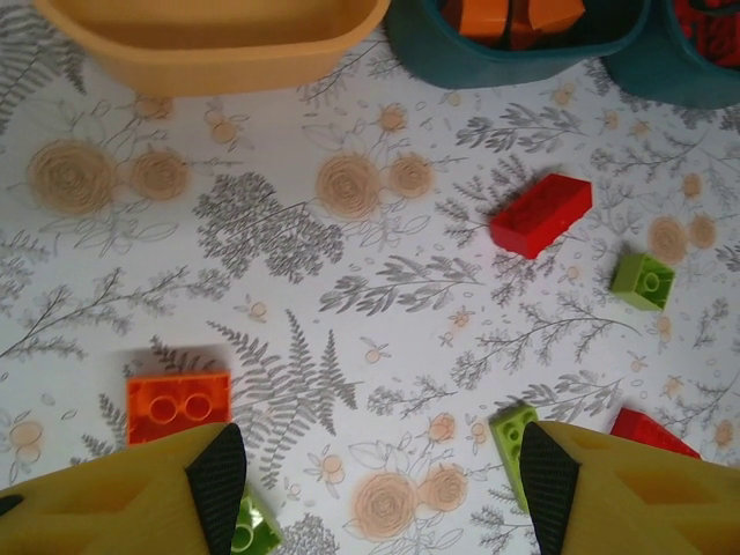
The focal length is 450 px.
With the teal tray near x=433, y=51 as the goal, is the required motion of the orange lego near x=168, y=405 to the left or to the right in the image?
right
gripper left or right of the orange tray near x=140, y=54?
right
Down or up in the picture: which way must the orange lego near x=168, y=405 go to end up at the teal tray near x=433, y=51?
up
